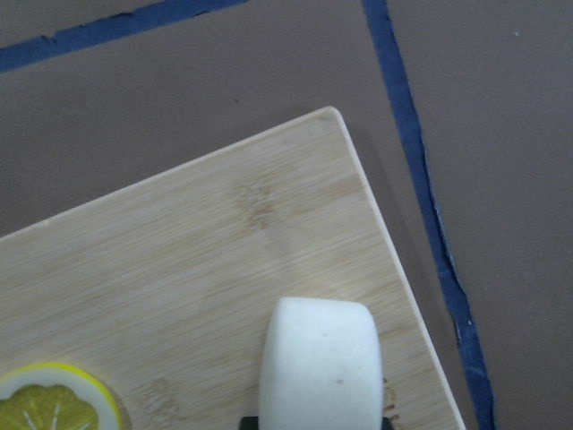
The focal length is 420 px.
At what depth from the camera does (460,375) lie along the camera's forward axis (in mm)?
176

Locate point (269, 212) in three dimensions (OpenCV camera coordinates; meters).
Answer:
(-0.007, -0.002, 0.159)

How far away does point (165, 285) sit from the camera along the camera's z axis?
15.9 cm

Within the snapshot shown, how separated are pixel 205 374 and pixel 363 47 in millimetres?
146

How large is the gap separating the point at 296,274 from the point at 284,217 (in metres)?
0.023

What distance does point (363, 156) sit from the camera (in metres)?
0.174

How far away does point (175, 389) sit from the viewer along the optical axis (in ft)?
0.524

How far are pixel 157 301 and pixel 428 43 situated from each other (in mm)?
152

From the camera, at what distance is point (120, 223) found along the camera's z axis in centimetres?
15.9

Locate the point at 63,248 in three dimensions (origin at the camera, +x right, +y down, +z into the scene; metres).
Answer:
(-0.085, 0.012, 0.159)

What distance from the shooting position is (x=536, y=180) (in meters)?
0.175

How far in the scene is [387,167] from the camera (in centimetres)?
17.4

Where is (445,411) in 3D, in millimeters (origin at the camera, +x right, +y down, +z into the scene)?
(62, 76, 163)

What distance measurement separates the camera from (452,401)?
163 millimetres

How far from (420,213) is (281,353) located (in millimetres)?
84

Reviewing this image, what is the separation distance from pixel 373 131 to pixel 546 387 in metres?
0.132

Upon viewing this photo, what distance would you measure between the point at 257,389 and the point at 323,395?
0.138ft

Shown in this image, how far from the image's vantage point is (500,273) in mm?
176
